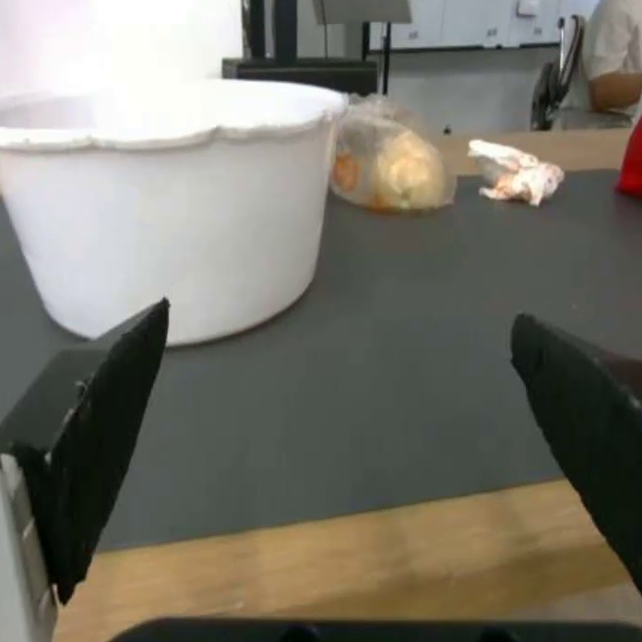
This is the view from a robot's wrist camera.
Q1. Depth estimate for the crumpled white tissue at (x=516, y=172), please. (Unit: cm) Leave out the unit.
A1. 47.8

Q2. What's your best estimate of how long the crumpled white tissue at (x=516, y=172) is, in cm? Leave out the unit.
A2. 8.0

